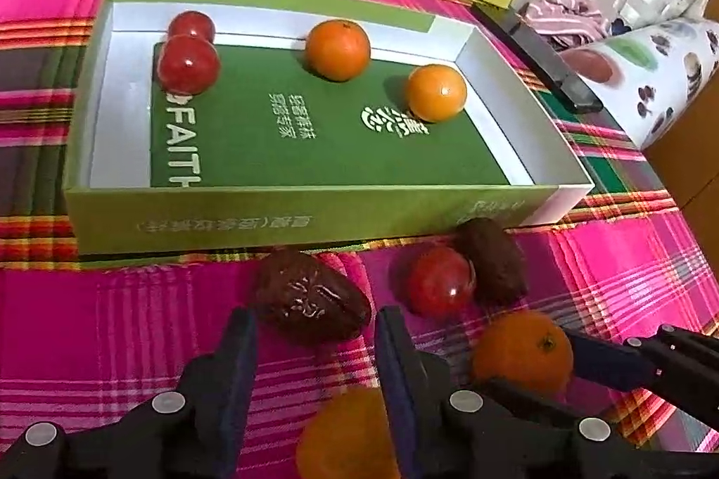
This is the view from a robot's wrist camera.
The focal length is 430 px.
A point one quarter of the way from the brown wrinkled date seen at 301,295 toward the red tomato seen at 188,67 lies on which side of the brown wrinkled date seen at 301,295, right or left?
left
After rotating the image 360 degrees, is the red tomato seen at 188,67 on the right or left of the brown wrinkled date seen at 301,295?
left
